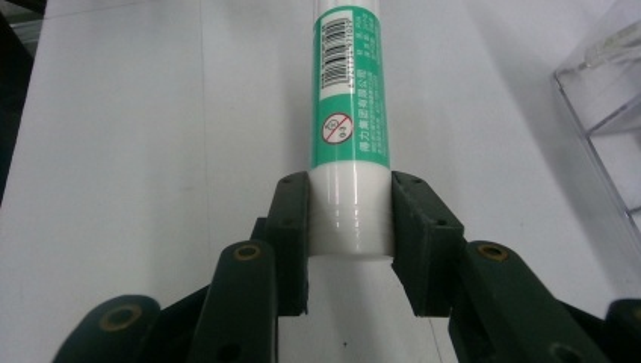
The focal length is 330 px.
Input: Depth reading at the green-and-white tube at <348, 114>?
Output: 0.09 m
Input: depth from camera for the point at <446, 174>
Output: 0.16 m
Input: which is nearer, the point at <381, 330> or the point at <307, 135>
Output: The point at <381, 330>
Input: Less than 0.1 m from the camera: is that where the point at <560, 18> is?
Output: No
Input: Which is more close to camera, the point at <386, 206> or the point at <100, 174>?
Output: The point at <386, 206>
